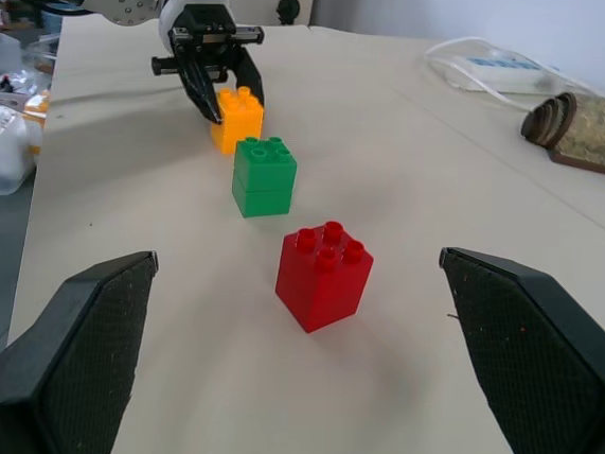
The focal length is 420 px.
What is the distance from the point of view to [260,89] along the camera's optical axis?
355mm

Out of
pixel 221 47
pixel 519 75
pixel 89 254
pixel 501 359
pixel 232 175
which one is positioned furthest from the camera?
pixel 519 75

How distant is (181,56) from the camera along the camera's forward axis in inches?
12.90

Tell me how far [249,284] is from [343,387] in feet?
0.236

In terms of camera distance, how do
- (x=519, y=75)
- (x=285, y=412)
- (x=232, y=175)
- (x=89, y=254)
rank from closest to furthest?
1. (x=285, y=412)
2. (x=89, y=254)
3. (x=232, y=175)
4. (x=519, y=75)

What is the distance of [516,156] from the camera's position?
1.409 ft

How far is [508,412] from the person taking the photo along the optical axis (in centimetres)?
7.8

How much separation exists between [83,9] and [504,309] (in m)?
0.400

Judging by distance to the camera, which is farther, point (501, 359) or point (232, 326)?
point (232, 326)

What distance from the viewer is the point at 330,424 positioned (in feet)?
0.531

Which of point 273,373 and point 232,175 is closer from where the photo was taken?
point 273,373

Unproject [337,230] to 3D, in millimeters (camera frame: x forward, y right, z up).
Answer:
(199, 16, -2)

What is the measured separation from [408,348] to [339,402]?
0.157ft

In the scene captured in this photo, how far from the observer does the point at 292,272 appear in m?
0.196

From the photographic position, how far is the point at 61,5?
334mm

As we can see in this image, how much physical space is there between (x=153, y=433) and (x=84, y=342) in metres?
0.103

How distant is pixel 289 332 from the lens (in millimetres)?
197

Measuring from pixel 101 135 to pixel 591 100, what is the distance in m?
0.467

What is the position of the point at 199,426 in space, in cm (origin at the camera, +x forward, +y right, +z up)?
(15.3, -3.8, -7.5)

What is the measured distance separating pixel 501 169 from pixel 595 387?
0.372 metres

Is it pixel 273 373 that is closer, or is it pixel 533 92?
pixel 273 373

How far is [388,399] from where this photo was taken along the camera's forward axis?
0.577 ft

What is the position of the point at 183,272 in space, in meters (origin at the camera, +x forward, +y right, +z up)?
(0.217, -0.063, -0.024)
